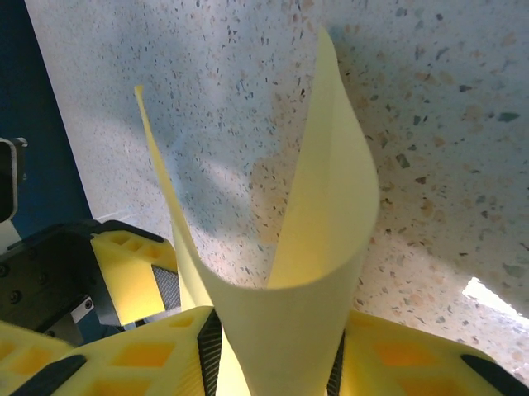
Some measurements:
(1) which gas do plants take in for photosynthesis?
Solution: carbon dioxide
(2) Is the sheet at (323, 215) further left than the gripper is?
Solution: Nope.
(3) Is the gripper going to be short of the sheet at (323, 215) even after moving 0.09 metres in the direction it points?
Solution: Nope.
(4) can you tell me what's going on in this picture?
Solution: a gripper with ribbed fingers is holding a thin, curled sheet that looks like paper. behind it is a pale speckled surface with patches of light and shadow. there's some dark equipment over on the left side.
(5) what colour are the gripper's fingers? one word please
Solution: yellow
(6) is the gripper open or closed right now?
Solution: it's closed on the thin curled sheet.
